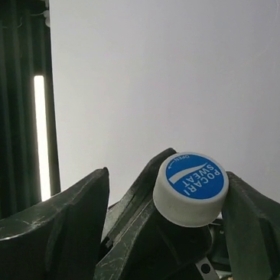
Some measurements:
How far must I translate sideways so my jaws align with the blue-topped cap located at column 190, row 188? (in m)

0.013 metres to the right

